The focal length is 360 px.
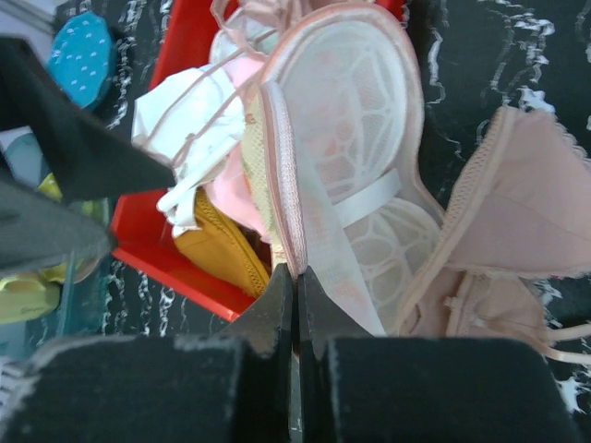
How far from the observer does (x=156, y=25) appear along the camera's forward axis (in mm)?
597

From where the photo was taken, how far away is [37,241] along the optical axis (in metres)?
0.143

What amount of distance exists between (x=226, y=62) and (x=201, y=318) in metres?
0.330

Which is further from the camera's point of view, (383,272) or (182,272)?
(182,272)

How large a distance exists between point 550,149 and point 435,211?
105 millimetres

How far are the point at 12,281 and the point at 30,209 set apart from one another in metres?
0.575

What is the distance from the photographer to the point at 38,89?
8.03 inches

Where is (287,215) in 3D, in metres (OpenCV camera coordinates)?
(-0.004, -0.004, 0.130)

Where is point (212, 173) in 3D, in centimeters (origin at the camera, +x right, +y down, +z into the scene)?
(-9.3, -5.7, 38.9)

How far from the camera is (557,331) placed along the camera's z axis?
297 mm

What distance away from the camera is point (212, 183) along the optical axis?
390mm

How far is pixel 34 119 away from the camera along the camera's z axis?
212 mm

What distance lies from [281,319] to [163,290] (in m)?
0.493

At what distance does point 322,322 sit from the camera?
87 mm

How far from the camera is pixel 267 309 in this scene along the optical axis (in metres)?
0.096

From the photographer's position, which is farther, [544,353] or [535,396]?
[544,353]

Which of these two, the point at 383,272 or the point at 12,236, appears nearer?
the point at 12,236

